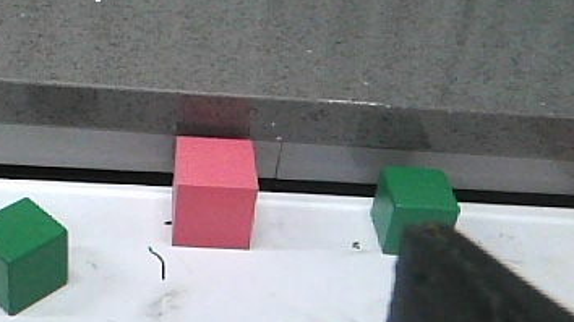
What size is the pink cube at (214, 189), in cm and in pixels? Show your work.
Actual span ≈ 8.1 cm
Endpoints: (212, 247), (217, 140)
Span in the image = √((217 - 212)² + (247 - 140)²) = 107 px
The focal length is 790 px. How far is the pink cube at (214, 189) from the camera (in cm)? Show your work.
Depth = focal length × actual span / span in the image = 790 × 8.1 / 107 = 59.8 cm
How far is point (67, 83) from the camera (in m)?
0.610
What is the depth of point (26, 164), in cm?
65.8
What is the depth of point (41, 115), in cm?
62.5
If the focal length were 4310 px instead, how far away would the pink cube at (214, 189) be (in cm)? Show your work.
Depth = focal length × actual span / span in the image = 4310 × 8.1 / 107 = 326.3 cm
